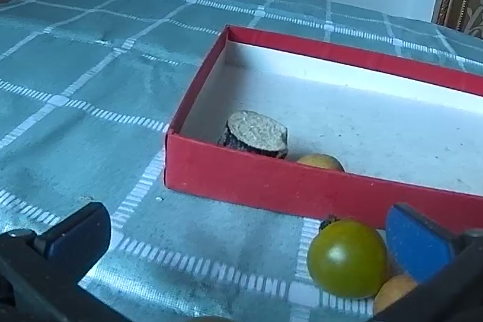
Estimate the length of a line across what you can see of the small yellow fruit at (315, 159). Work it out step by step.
Physical size ~ 2.2 cm
Endpoints: (299, 157), (341, 164)
Size in pixels = sqrt((341 - 299)**2 + (164 - 157)**2) = 43 px
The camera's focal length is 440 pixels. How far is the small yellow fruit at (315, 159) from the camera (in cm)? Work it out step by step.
Depth = focal length * physical size / size in pixels = 440 * 2.2 / 43 = 22.5 cm
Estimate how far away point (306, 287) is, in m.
0.178
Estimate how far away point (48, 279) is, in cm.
7.5
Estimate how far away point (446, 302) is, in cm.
6.8
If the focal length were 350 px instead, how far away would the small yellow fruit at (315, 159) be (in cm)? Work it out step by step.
Depth = focal length * physical size / size in pixels = 350 * 2.2 / 43 = 17.9 cm
